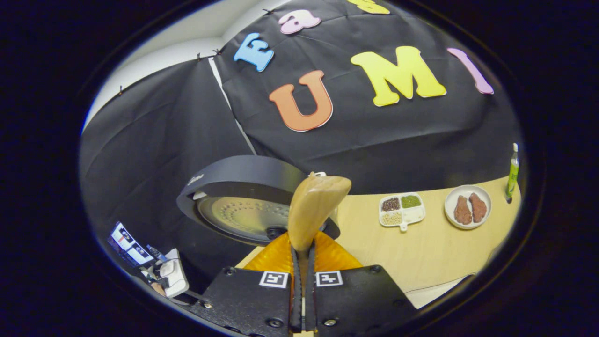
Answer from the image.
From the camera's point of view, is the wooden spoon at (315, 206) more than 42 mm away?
yes
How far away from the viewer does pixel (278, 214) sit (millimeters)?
187
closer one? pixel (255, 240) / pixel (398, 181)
pixel (255, 240)
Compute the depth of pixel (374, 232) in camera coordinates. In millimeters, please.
401
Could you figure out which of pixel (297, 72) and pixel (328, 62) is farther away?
pixel (297, 72)
